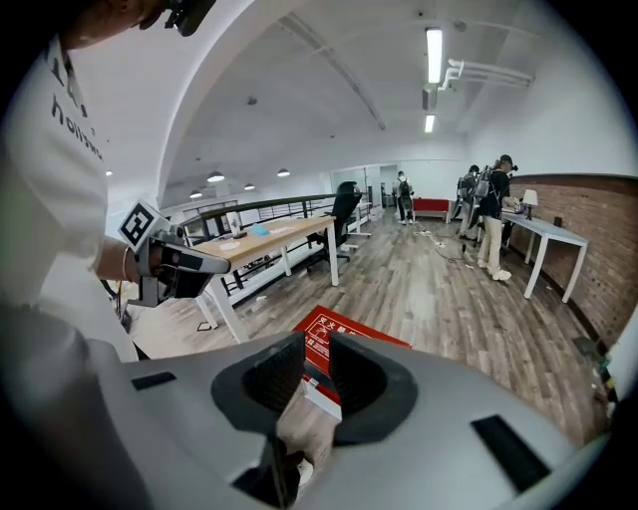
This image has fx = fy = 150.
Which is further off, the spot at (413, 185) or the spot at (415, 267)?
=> the spot at (413, 185)
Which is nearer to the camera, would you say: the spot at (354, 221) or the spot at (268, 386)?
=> the spot at (268, 386)
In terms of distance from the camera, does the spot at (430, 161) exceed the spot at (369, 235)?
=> yes
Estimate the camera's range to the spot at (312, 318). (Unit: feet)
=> ~1.7ft
